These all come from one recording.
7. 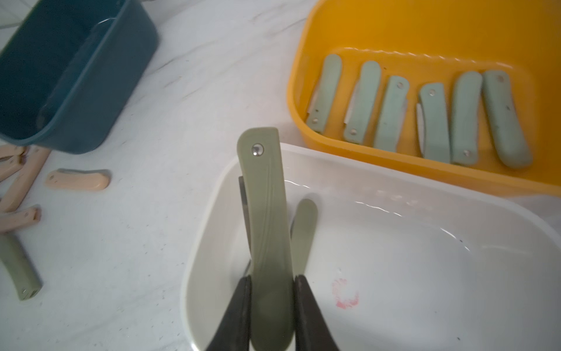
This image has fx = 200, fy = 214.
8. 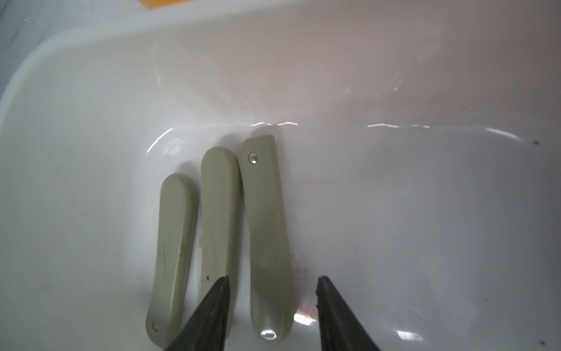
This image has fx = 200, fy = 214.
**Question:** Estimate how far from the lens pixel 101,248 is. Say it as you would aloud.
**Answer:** Eleven centimetres

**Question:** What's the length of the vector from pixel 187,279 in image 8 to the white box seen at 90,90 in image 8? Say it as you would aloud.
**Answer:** Ten centimetres

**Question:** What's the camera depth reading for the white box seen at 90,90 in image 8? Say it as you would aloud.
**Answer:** Eight centimetres

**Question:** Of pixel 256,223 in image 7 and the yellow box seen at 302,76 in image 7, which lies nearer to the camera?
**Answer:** Pixel 256,223 in image 7

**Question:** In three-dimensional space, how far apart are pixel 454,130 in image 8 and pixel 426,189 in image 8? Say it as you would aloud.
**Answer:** Three centimetres

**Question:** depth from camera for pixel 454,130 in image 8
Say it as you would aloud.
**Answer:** Eight centimetres

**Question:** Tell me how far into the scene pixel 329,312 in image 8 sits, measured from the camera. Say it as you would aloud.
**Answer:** Seven centimetres

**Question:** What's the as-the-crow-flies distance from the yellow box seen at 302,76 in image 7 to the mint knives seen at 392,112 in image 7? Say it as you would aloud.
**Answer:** Ten centimetres

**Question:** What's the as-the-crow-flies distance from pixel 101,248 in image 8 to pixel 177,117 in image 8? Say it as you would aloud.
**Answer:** Eight centimetres

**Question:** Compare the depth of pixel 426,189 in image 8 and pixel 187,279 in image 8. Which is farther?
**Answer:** Pixel 187,279 in image 8

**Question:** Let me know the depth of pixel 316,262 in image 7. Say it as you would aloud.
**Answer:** Nineteen centimetres

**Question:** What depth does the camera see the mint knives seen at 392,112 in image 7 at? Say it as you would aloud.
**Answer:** Twenty-one centimetres

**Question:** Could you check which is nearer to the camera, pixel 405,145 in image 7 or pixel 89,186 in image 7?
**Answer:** Pixel 405,145 in image 7

